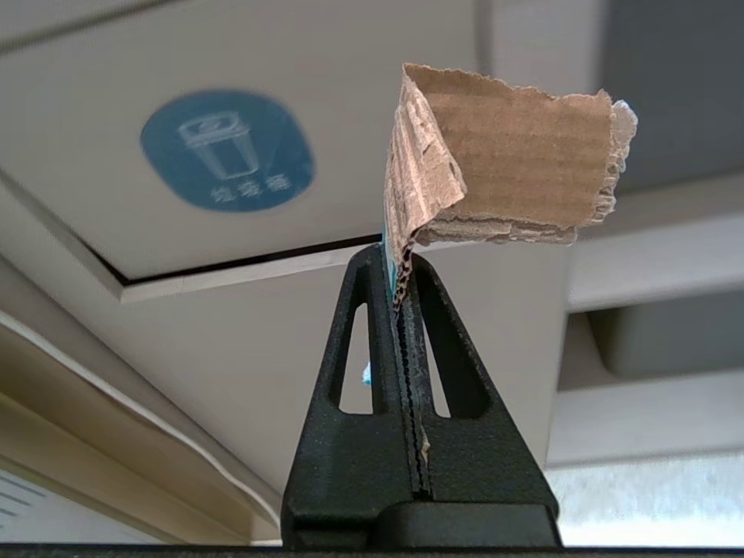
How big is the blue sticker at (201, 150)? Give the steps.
Physical size ≈ 9.8 cm
Endpoints: (143, 150), (309, 150)
Size in the image = 309 − 143 = 166 px
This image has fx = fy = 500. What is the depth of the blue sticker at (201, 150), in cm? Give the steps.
Distance from the camera = focal length × physical size / size in the image = 500 × 9.8 / 166 = 29.5 cm
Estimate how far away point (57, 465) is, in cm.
49.5
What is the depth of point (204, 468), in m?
0.637
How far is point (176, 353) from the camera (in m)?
0.473
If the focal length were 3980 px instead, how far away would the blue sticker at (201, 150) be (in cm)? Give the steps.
Distance from the camera = focal length × physical size / size in the image = 3980 × 9.8 / 166 = 235.0 cm
